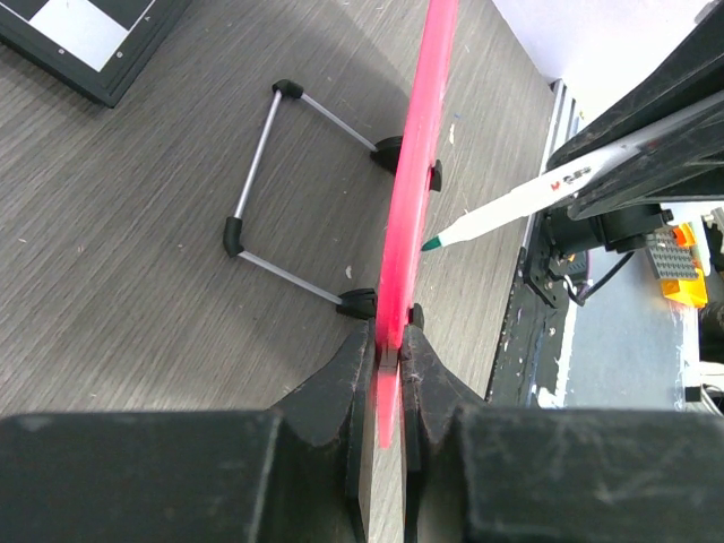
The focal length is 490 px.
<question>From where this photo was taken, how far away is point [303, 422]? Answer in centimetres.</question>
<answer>7.5 cm</answer>
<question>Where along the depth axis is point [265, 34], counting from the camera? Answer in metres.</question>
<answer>0.388 m</answer>
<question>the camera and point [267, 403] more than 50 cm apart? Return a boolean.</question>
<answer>false</answer>
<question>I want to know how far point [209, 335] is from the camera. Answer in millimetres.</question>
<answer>305 mm</answer>
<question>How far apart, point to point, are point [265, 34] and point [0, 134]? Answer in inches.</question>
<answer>8.0 in</answer>
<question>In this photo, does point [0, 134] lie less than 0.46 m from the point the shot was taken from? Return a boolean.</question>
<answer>true</answer>
